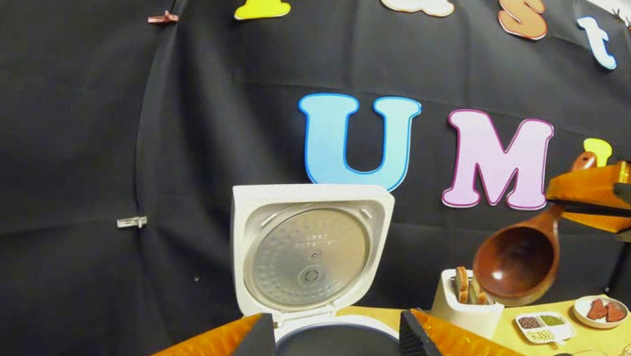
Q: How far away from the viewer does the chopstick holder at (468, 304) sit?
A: 0.48 m
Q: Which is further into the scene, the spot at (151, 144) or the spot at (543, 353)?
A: the spot at (151, 144)
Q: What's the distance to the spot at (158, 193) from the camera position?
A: 0.83 m
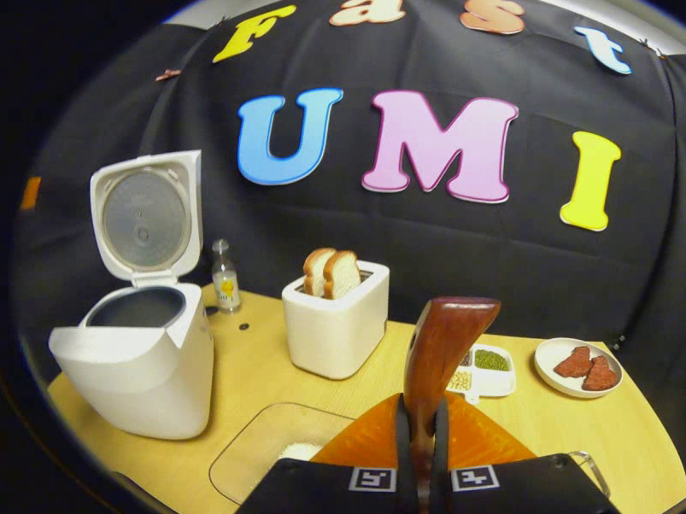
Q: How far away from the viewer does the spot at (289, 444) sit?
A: 0.28 m
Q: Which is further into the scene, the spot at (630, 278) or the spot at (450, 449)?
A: the spot at (630, 278)
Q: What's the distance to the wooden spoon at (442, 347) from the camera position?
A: 0.09 m
